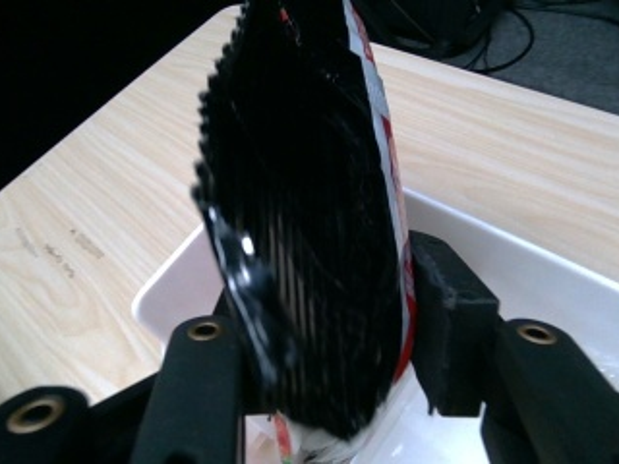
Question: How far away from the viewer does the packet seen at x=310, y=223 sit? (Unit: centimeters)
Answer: Approximately 7.0 cm.

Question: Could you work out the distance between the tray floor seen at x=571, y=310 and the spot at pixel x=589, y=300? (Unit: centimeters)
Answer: My estimate is 1.2 cm.

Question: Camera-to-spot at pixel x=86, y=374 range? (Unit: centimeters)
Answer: Around 28.5 cm.

